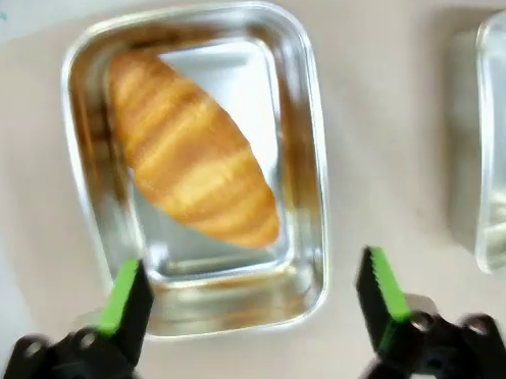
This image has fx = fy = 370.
Prompt: Let me check the distance from the container at (x=247, y=53) to the bread at (x=188, y=154).
[A] 0.12 m [B] 0.08 m
Response: [B] 0.08 m

